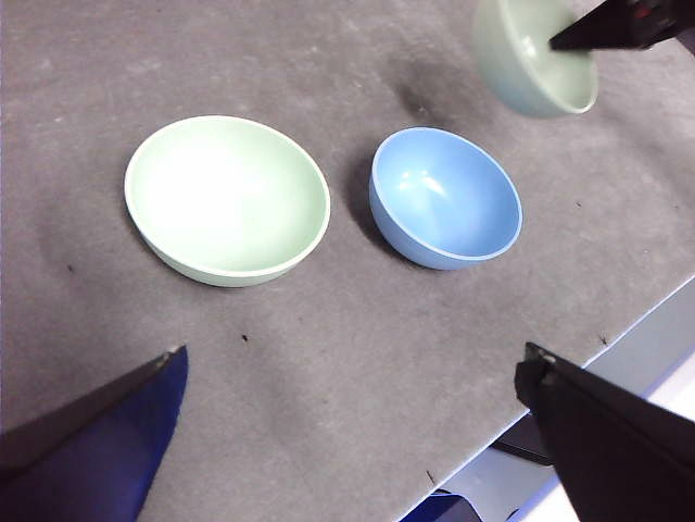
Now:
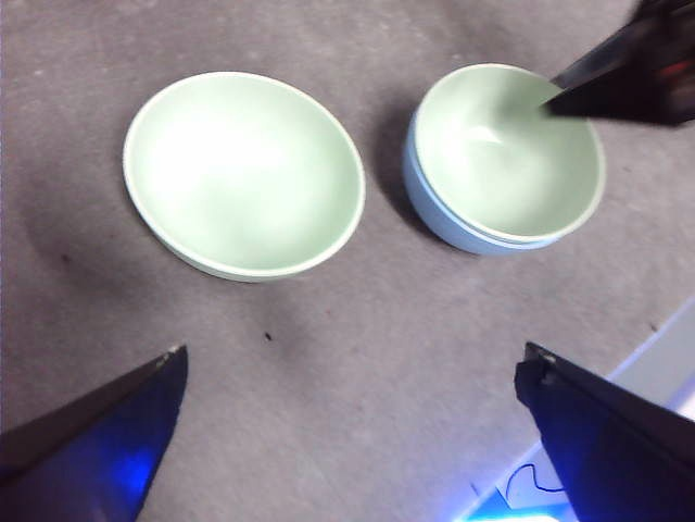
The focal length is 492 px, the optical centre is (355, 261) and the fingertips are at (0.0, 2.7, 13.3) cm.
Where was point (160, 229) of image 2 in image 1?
[154, 240]
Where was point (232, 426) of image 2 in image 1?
[209, 413]
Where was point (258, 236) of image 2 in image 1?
[240, 247]
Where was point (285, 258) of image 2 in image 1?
[262, 262]
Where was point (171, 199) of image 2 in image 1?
[164, 220]
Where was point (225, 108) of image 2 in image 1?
[214, 145]
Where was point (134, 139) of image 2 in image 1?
[133, 169]
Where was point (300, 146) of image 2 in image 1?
[278, 177]
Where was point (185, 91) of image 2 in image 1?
[180, 130]
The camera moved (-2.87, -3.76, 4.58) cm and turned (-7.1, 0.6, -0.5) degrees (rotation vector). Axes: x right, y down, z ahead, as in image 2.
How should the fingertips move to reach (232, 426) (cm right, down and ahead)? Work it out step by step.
Match in image 1: (209, 413)
Lens distortion: small
With the camera's turn undone = (209, 413) rotated by (7.1, -0.6, 0.5) degrees = (207, 347)
Shift in y = 347 − 426 = -79 px
Pixels from centre = 347 − 261 = 86 px
Depth = (focal length × move down − pixels from centre × move ahead) / shift = (492 × (-3.76) − 86 × 4.58) / (-79) = (-1849.92 − 393.88) / (-79) = -2243.8 / (-79) = 28.4 cm
Right of the camera = (x − centre x) × depth / focal length = (232 − 355) × 28.4 / 492 = -7.1 cm
Down from the camera = (y − centre y) × depth / focal length = (426 − 261) × 28.4 / 492 = 9.5 cm
Offset = (right, down, depth) − fingertips = (-7.1, 9.5, 28.4) − (0.0, 2.7, 13.3) = (-7.1, 6.8, 15.1) cm
Between the fingers? no
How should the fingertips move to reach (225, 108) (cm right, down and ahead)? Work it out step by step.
Match in image 1: (214, 145)
Lens distortion: small
With the camera's turn undone = (214, 145) rotated by (7.1, -0.6, 0.5) degrees = (204, 77)
Shift in y = 77 − 108 = -31 px
Pixels from centre = 77 − 261 = -184 px
Depth = (focal length × move down − pixels from centre × move ahead) / shift = (492 × (-3.76) − (-184) × 4.58) / (-31) = (-1849.92 − (-842.72)) / (-31) = -1007.2 / (-31) = 32.5 cm
Right of the camera = (x − centre x) × depth / focal length = (225 − 355) × 32.5 / 492 = -8.6 cm
Down from the camera = (y − centre y) × depth / focal length = (108 − 261) × 32.5 / 492 = -10.1 cm
Offset = (right, down, depth) − fingertips = (-8.6, -10.1, 32.5) − (0.0, 2.7, 13.3) = (-8.6, -12.8, 19.2) cm
Between the fingers? no
